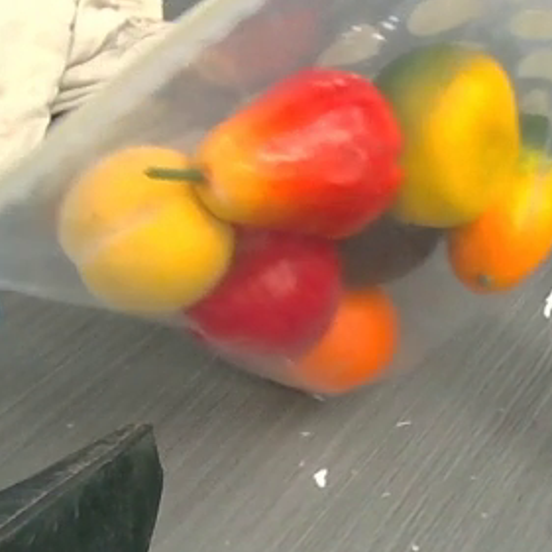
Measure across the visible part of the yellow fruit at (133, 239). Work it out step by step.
Physical size ≈ 4.9 cm
Opposite edges: (78, 274), (197, 200)
Size in the image = √((197 − 78)² + (274 − 200)²) = 140 px
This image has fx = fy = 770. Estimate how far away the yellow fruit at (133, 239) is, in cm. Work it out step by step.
Distance from the camera = focal length × physical size ÷ size in the image = 770 × 4.9 ÷ 140 = 27.0 cm
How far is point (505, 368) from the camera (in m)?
0.512
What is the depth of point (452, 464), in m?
0.453
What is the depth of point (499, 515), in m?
0.445
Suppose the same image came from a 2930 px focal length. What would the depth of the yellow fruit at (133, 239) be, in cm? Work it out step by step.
Distance from the camera = focal length × physical size ÷ size in the image = 2930 × 4.9 ÷ 140 = 102.6 cm
